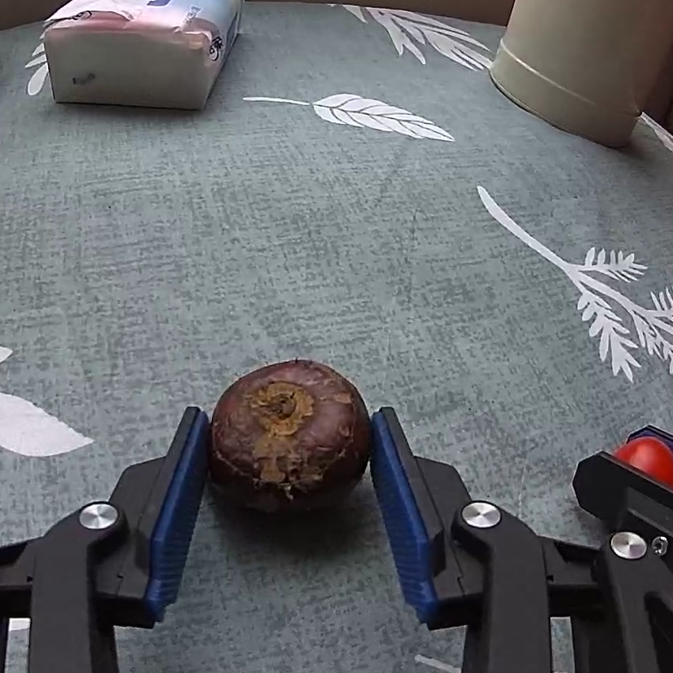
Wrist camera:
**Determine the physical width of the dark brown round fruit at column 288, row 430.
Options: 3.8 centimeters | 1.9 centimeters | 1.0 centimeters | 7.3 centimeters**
3.8 centimeters

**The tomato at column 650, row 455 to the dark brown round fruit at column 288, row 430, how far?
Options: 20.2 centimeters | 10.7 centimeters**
10.7 centimeters

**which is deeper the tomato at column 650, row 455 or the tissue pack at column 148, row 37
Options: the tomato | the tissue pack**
the tissue pack

